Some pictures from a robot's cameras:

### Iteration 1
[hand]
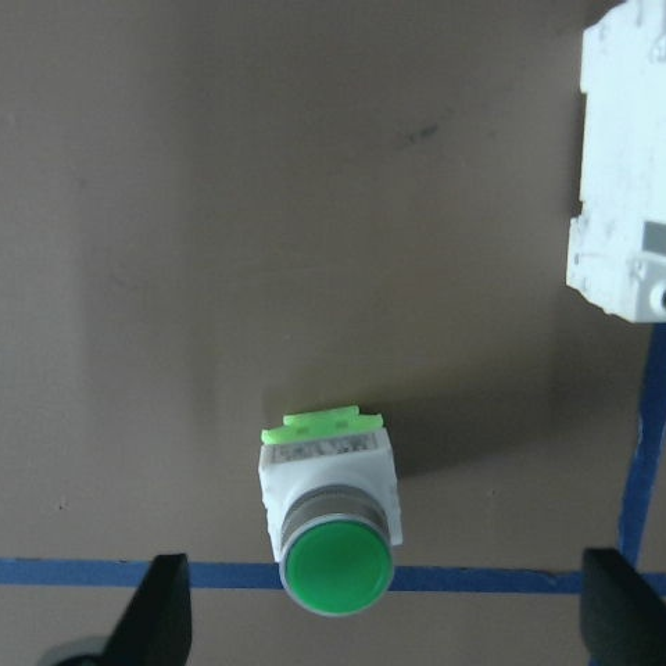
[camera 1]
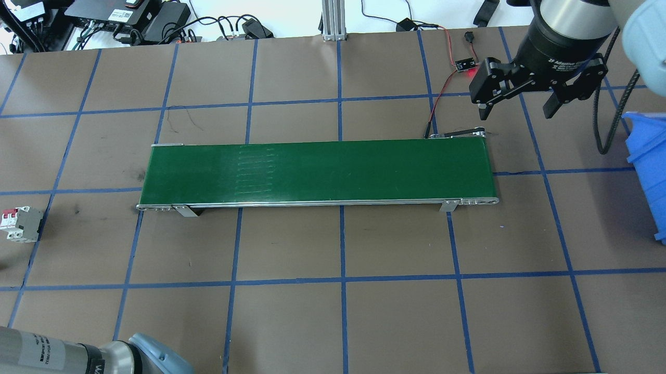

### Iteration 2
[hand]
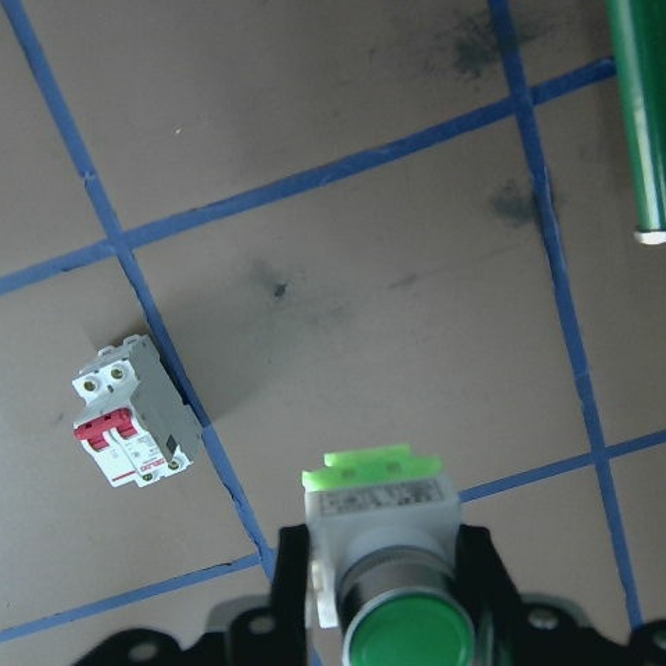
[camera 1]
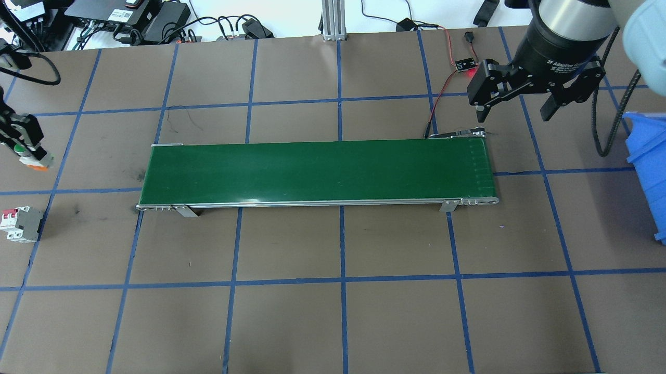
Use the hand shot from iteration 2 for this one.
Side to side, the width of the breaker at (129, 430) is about 67 millimeters.
